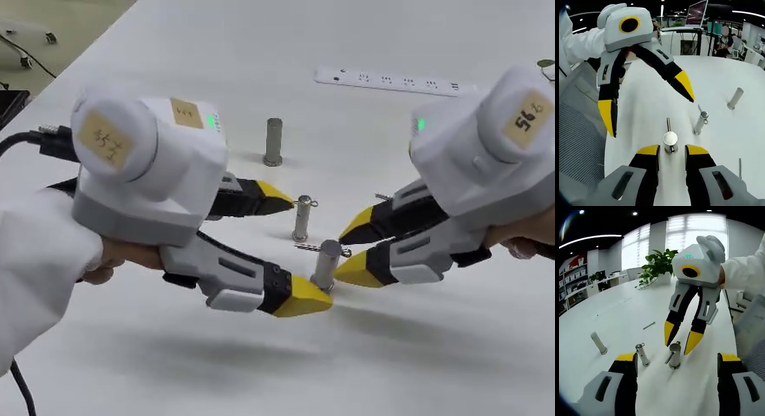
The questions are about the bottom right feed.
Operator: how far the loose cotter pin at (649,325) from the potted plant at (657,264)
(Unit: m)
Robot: ~0.655 metres
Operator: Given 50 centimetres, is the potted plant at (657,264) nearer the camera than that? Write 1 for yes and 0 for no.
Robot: 0
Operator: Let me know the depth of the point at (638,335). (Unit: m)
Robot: ~0.266 metres
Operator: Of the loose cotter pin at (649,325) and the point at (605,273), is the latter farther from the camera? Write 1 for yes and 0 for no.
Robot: 1
